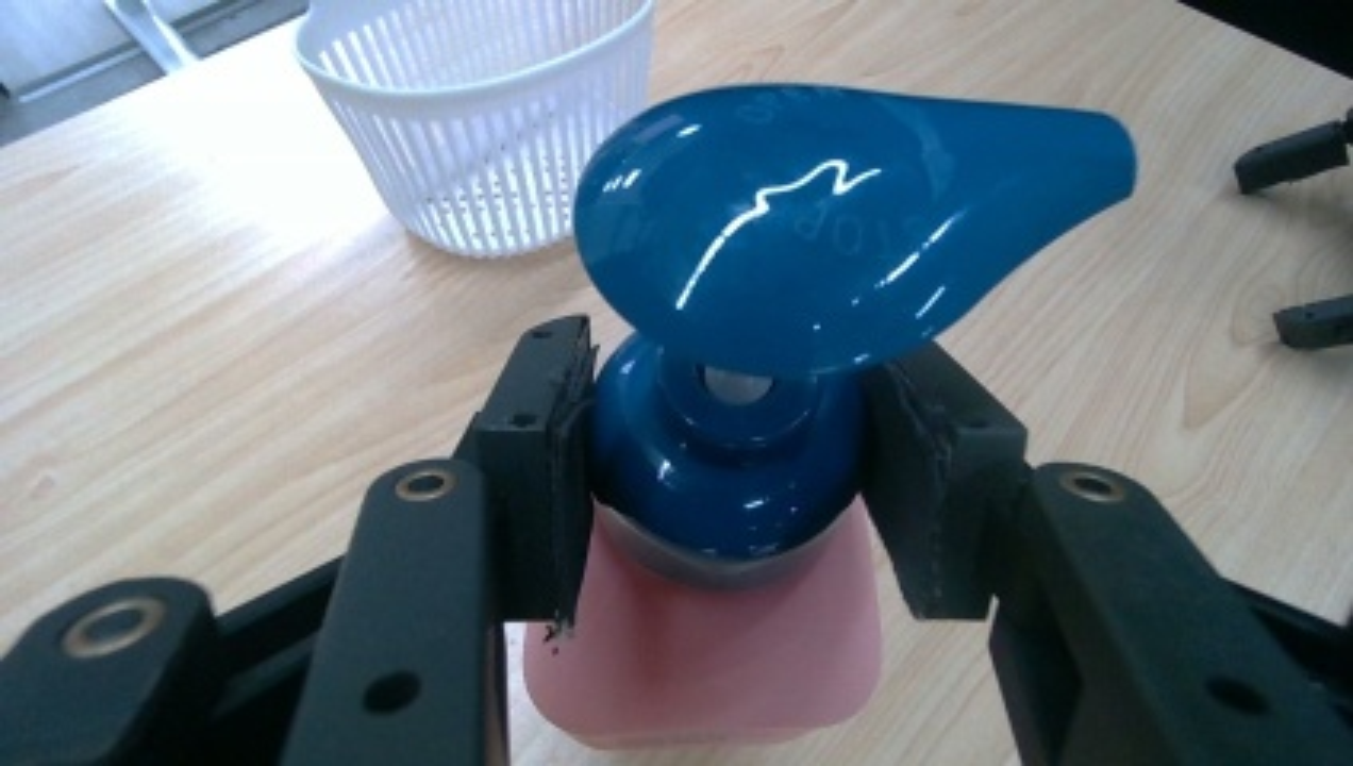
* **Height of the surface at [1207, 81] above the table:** 0.0 centimetres
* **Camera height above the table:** 25.2 centimetres
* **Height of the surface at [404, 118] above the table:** 8.5 centimetres
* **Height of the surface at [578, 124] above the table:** 6.7 centimetres
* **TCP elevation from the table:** 15.5 centimetres
